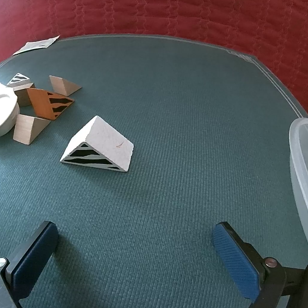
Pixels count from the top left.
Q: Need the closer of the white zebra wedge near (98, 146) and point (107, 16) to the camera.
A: the white zebra wedge near (98, 146)
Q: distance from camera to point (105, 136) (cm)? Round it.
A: about 13 centimeters
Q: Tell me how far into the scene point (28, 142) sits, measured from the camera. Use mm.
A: about 146 millimeters
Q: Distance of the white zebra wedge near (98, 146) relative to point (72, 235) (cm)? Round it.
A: about 6 centimeters
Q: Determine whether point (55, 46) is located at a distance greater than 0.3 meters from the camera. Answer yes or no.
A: yes
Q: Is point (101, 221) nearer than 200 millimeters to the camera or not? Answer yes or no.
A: yes
